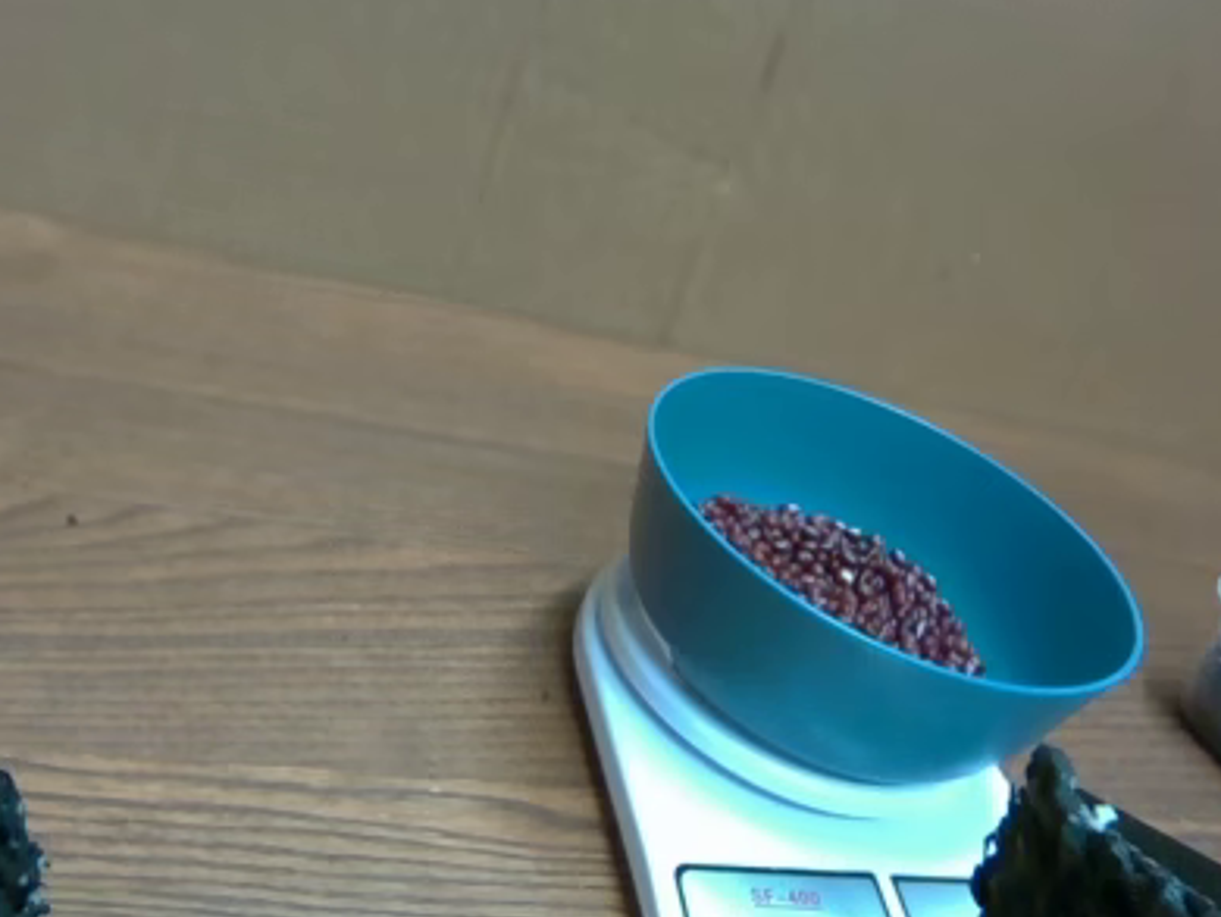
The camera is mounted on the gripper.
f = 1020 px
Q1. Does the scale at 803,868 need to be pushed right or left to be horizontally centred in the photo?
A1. left

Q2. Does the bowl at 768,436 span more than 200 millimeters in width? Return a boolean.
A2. false

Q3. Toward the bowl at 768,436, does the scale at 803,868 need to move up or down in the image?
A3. up

